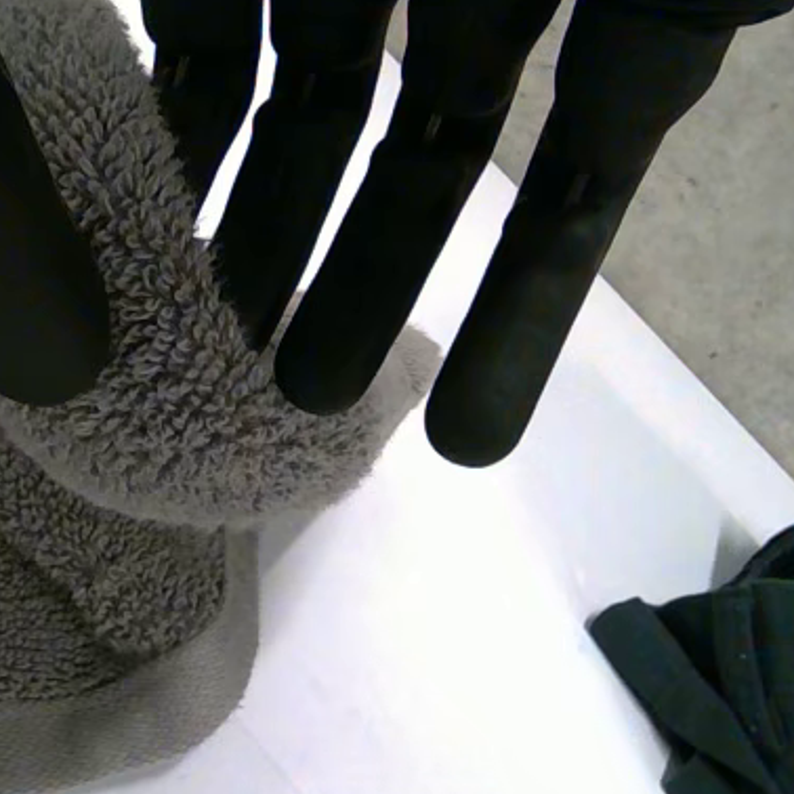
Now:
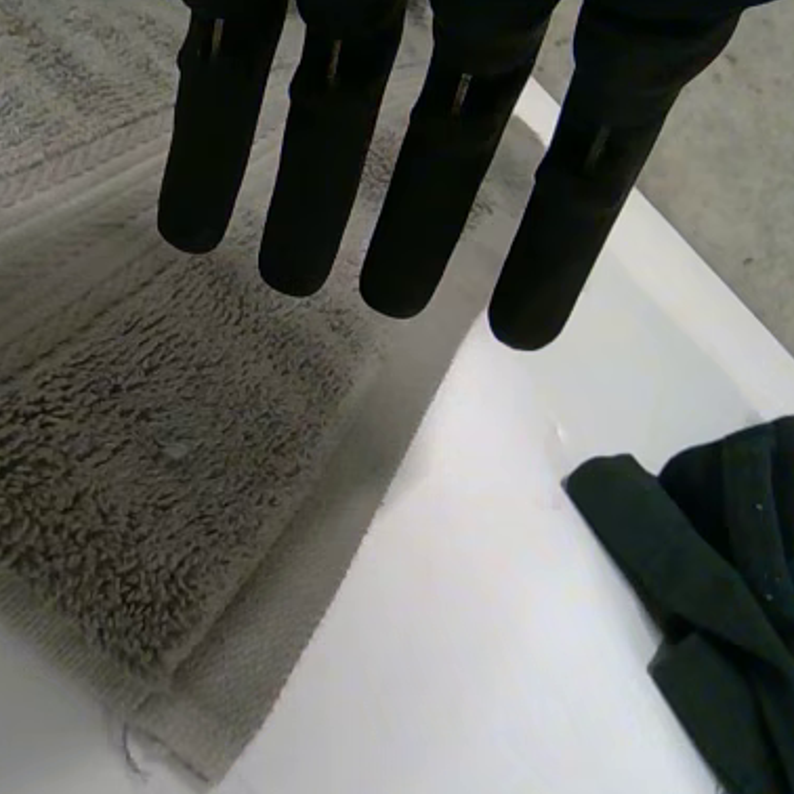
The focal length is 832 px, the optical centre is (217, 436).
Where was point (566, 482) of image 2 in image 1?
[589, 625]
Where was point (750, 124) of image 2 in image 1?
[712, 238]
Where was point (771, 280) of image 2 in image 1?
[734, 371]
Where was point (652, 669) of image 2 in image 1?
[664, 782]
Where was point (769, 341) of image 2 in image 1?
[733, 426]
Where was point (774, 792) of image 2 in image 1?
out of view
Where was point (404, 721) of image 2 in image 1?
out of view
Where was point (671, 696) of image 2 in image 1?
out of view
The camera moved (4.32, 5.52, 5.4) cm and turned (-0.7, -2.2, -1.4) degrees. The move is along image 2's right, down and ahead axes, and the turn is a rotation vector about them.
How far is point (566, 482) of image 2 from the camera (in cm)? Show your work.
Same point in image 1: (589, 625)
Lens distortion: small
Corrected for the turn = (589, 625) rotated by (0.7, 2.2, 1.4) degrees = (622, 627)
Shift in y = 627 - 482 = 145 px
Pixels from centre = 627 - 436 = 191 px
Depth = (focal length * move down - pixels from centre * move ahead) / shift = (832 * 5.52 - 191 * 5.4) / 145 = (4592.64 - 1031.4) / 145 = 3561.24 / 145 = 24.6 cm
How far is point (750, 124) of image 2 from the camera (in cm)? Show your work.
Same point in image 1: (712, 238)
Lens distortion: too large to triangulate
Depth ~ 50.3 cm
